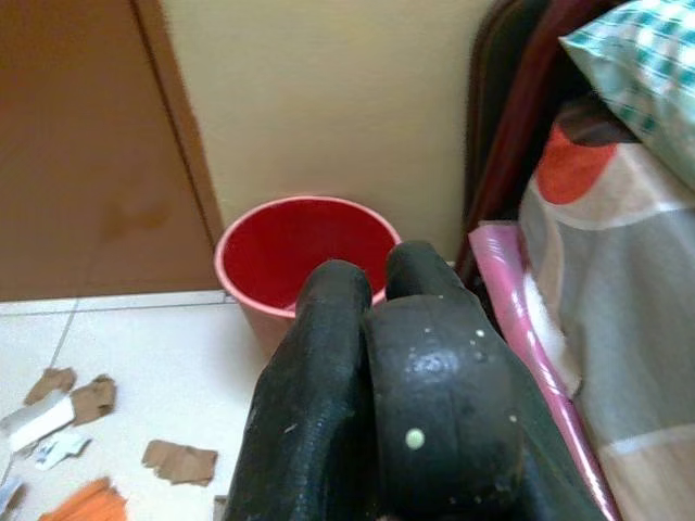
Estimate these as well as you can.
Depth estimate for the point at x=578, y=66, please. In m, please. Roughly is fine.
0.47 m.
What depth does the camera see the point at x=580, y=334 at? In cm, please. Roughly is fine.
47 cm.
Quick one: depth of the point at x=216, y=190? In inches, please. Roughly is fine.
30 in.
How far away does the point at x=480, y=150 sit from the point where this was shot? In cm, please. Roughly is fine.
66 cm.
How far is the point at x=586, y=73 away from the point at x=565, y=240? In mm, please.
178 mm.
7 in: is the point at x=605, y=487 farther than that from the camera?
Yep.
